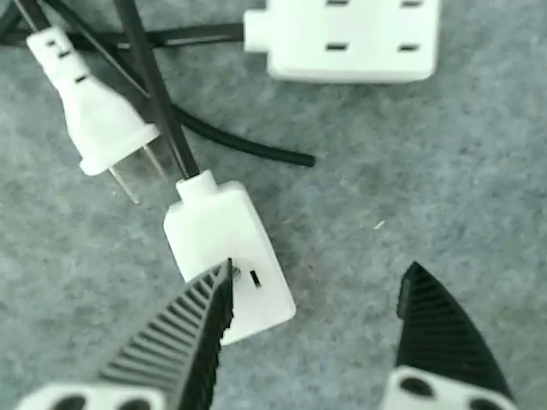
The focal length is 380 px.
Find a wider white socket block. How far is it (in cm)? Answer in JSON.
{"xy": [342, 35], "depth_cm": 11.2}
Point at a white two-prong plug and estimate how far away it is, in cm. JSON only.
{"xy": [97, 120], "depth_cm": 11.2}
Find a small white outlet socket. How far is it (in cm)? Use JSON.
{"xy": [224, 243], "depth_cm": 12.5}
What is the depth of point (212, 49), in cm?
12.6
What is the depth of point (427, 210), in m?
0.150
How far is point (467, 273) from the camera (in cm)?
15.8
